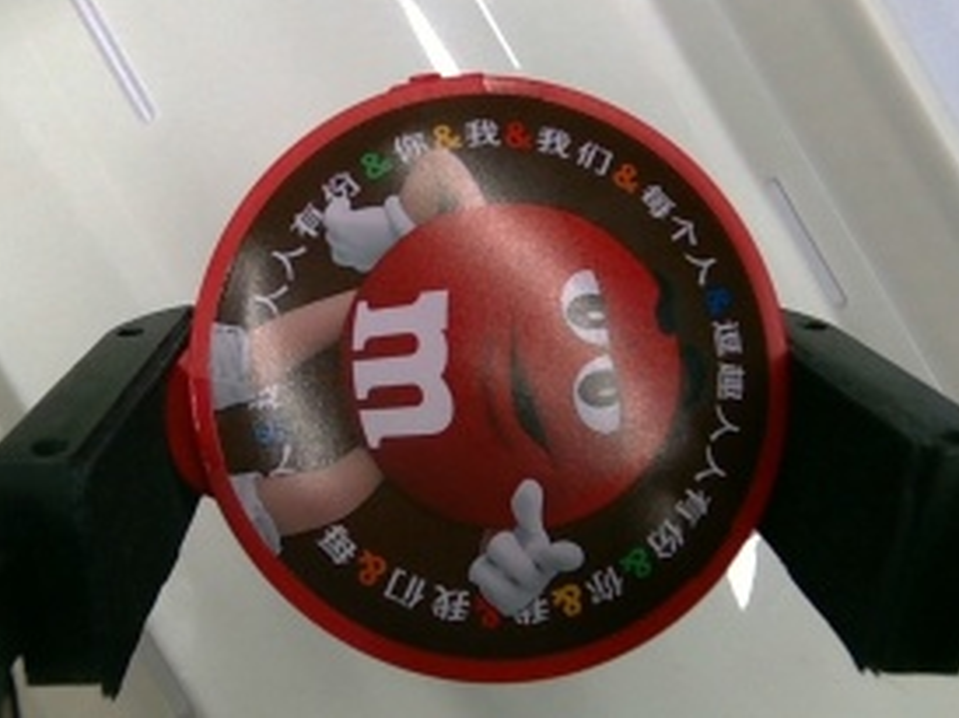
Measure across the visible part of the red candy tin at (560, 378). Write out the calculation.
True size ≈ 6.3 cm
Edge pixels: (190, 378), (785, 378)
Size in the image = 785 - 190 = 595 px
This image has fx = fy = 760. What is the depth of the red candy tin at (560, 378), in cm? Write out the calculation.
Depth = focal length · true size / size in the image = 760 · 6.3 / 595 = 8.0 cm
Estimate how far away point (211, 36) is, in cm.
17.4
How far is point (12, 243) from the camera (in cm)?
16.7
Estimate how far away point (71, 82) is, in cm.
17.0
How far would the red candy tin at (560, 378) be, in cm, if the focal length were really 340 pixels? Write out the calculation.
Depth = focal length · true size / size in the image = 340 · 6.3 / 595 = 3.6 cm
